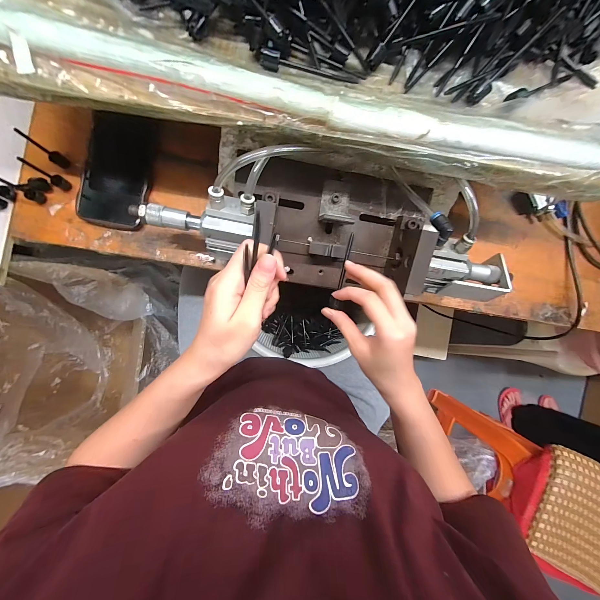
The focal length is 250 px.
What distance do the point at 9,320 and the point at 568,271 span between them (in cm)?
114.0

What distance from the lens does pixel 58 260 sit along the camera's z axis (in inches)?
25.33

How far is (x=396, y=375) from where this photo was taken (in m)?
0.25

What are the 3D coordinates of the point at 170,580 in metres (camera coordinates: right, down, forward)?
(-0.072, 0.155, 0.140)

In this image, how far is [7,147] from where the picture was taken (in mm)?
350

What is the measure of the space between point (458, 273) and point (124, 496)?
36.6 cm

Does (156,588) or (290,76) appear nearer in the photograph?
(156,588)

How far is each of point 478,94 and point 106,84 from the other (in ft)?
1.09

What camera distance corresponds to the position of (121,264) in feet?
2.36

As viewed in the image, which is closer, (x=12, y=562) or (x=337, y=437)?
(x=12, y=562)

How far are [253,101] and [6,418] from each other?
87.7 centimetres

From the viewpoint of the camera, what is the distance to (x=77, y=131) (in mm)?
332

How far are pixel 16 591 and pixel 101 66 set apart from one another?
13.62 inches

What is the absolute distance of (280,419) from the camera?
0.26m

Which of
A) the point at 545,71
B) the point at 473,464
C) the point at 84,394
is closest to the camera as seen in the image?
the point at 545,71

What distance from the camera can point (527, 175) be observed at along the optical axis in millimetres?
254

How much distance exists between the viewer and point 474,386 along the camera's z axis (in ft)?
4.11

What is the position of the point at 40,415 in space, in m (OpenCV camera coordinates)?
(-0.766, 0.340, 0.747)

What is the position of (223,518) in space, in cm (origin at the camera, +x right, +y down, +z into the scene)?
(-5.2, 14.9, 17.3)

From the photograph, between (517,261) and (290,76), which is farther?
(517,261)

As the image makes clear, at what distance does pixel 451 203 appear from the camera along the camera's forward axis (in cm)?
35.2

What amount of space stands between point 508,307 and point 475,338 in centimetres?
91.6

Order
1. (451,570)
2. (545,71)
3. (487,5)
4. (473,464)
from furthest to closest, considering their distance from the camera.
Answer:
(473,464) → (545,71) → (487,5) → (451,570)
